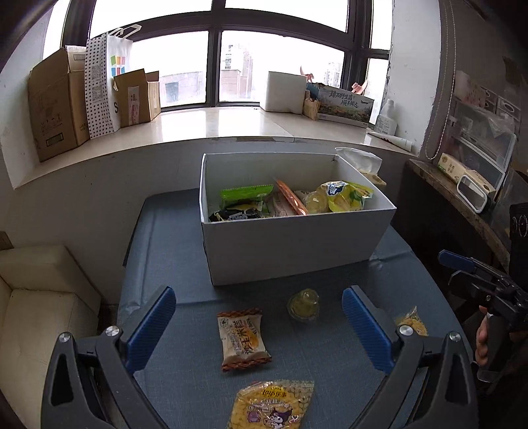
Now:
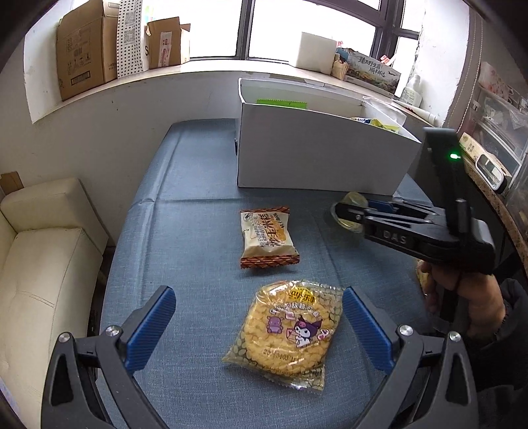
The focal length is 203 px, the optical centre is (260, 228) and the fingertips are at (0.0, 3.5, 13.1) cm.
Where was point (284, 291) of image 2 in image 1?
[259, 391]
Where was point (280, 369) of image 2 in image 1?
out of view
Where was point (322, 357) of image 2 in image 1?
out of view
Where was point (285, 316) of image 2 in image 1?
[261, 410]
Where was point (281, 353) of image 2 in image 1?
out of view
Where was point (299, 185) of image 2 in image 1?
[272, 277]
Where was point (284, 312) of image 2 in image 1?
[260, 407]
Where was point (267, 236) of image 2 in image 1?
[242, 345]
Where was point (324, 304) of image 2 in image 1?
[294, 396]
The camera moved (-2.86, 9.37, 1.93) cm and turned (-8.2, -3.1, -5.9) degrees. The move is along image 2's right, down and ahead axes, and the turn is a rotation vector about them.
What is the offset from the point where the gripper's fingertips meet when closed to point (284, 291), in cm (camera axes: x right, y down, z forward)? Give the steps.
Same point in image 1: (259, 391)
Lens distortion: too large to triangulate
Depth ~ 16.7 cm
Right of the camera ~ 2.1 cm
Down from the camera ~ 5.4 cm
Offset = (right, down, depth) - fingertips = (2.1, 5.4, 16.7) - (0.0, 3.5, 13.1) = (2.1, 1.9, 3.6) cm
Between the fingers? no
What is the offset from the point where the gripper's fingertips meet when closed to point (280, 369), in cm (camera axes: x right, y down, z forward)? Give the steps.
Same point in image 1: out of view, so can't triangulate
Depth ~ 12.7 cm
Right of the camera ~ 1.5 cm
Down from the camera ~ 10.7 cm
Offset = (right, down, depth) - fingertips = (1.5, 10.7, 12.7) - (0.0, 3.5, 13.1) = (1.5, 7.2, -0.4) cm
Between the fingers? no
